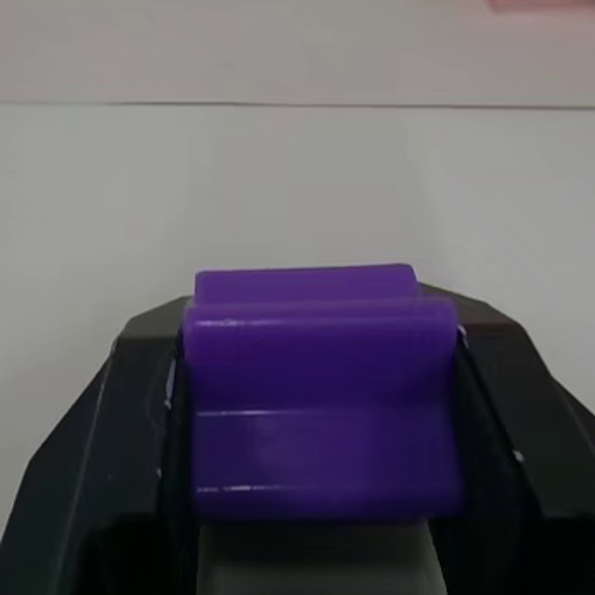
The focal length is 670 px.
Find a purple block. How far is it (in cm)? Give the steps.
Position in the image: (315, 390)
Opposite edges: (321, 269), (324, 519)
Apparent size = sqrt((324 - 321)^2 + (519 - 269)^2) = 250 px
True size ≈ 3.0 cm
Distance = focal length * true size / apparent size = 670 * 3.0 / 250 = 8.0 cm
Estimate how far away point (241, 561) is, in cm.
8.6
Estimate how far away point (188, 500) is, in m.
0.070
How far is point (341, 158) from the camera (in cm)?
15.2
